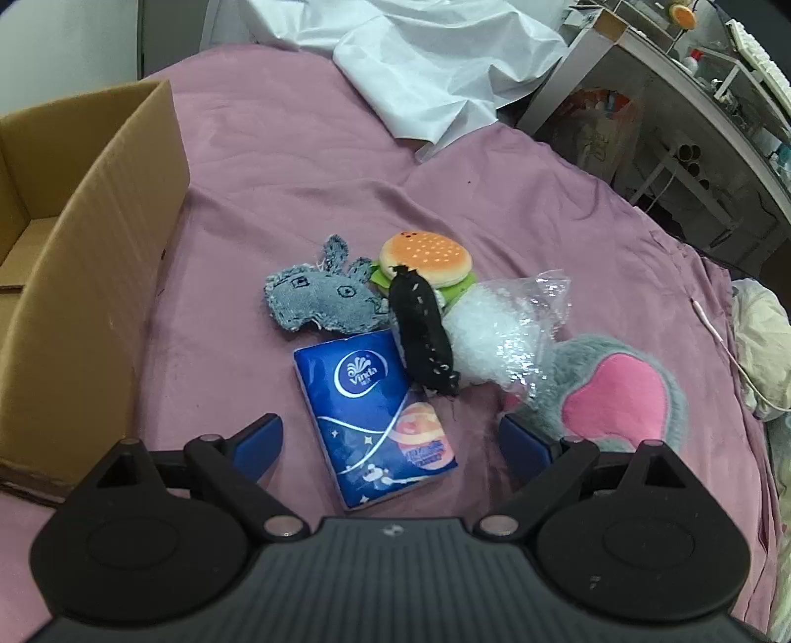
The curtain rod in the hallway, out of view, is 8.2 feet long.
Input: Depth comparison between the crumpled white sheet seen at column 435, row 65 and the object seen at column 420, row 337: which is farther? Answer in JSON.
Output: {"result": "crumpled white sheet"}
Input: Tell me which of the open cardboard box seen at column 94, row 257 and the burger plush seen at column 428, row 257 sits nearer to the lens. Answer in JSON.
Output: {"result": "open cardboard box"}
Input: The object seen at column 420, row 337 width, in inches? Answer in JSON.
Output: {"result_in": 0.7}
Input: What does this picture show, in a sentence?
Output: It shows a two-fingered gripper in front of a small group of toys and packaged items on a rumpled cloth, beside an open cardboard box.
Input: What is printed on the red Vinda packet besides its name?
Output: The Vinda packet is blue, not red, and it has white stars and a pink swirl on it.
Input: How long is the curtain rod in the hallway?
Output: 8.2 feet
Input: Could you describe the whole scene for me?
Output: A black gripper reaches over a pinkish-purple cloth where a small pile of items sits, including a blue Vinda packet, a toy burger, a denim animal toy and a fuzzy grey and pink item. An open cardboard box stands on the left. A crumpled white sheet and a cluttered desk are in the background.
